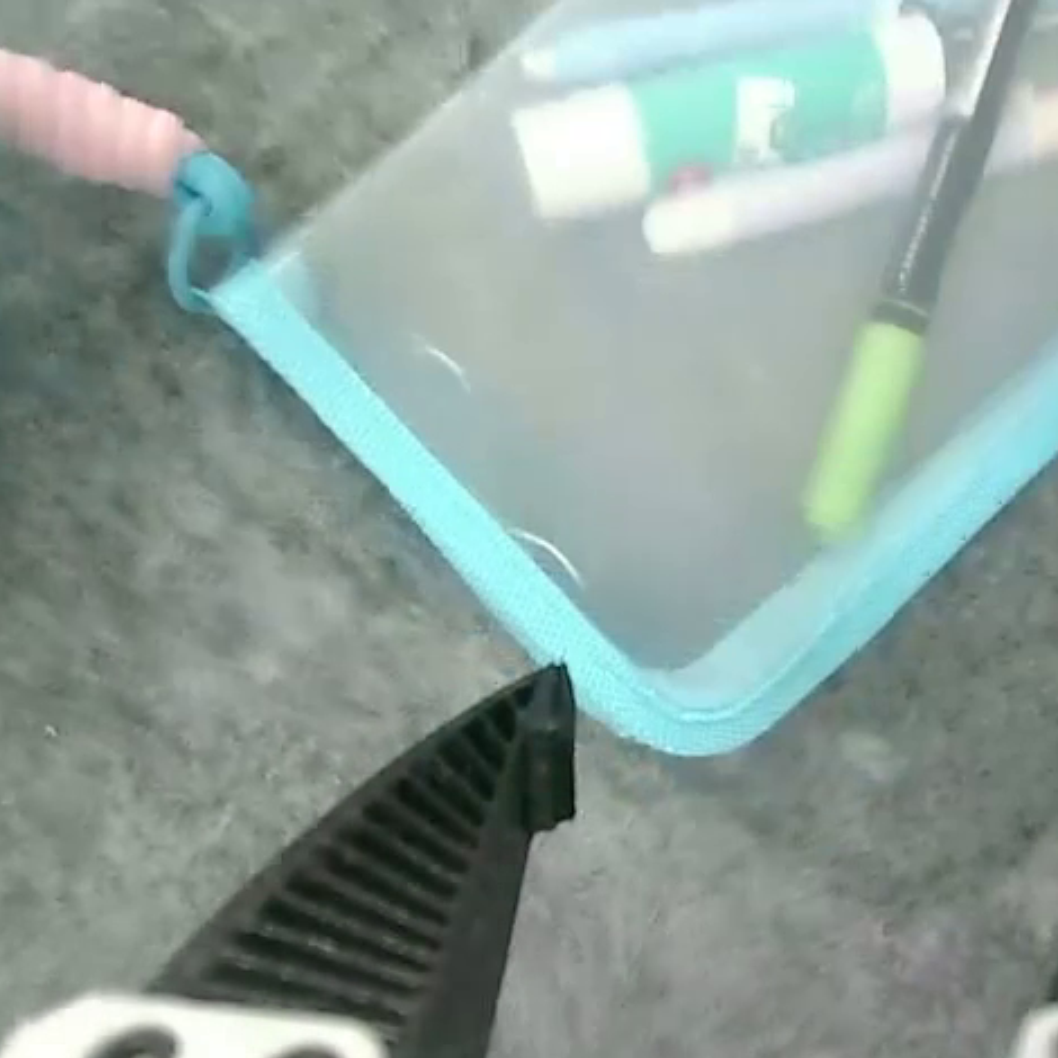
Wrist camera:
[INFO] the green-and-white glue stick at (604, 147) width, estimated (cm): 2
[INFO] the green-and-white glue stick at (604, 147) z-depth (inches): 8
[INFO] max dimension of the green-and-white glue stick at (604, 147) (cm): 9
